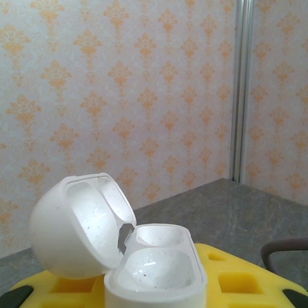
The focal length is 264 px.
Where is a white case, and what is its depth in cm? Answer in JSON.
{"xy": [153, 274], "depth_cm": 6.0}
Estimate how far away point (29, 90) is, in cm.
49.5
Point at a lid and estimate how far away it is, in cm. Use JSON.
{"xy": [77, 228], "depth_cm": 5.3}
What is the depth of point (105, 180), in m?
0.090
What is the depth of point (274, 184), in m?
0.822
